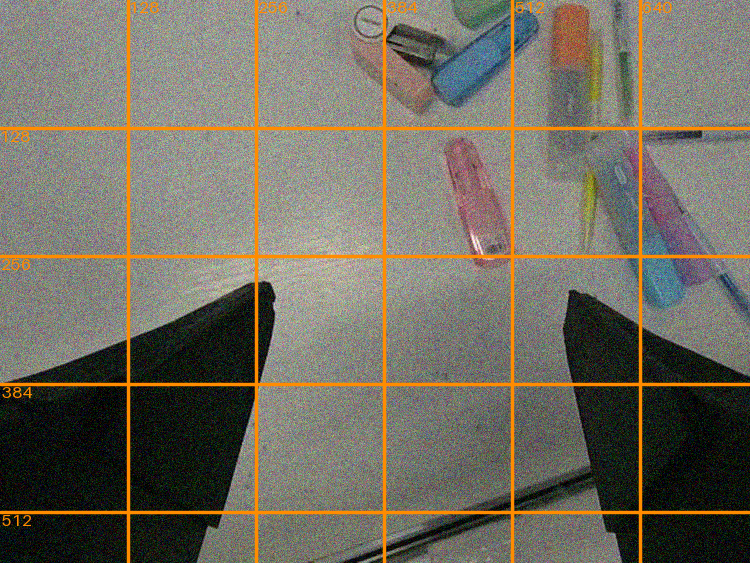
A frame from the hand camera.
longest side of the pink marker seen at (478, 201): 8 cm
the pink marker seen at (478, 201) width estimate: 3 cm
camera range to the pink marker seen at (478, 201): 34 cm
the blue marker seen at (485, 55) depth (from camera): 35 cm
